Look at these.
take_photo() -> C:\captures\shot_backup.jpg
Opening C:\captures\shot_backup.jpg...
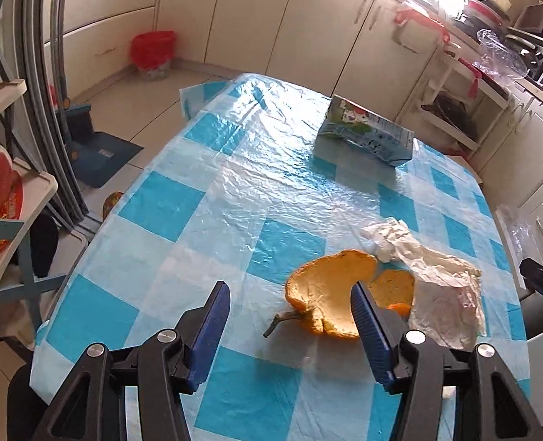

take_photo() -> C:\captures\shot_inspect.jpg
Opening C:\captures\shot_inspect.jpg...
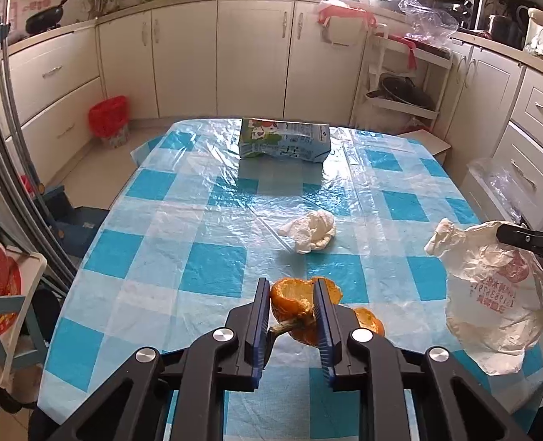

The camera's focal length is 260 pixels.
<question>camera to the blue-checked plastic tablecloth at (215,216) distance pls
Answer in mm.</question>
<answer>276</answer>
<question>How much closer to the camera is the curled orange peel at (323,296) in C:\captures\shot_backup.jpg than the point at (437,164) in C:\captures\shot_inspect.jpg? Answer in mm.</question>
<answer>228</answer>
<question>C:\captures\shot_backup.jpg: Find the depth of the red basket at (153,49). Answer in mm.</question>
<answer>977</answer>
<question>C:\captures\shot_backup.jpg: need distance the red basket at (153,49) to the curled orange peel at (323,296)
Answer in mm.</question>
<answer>1376</answer>
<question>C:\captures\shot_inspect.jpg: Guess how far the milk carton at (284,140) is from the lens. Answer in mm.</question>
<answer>329</answer>
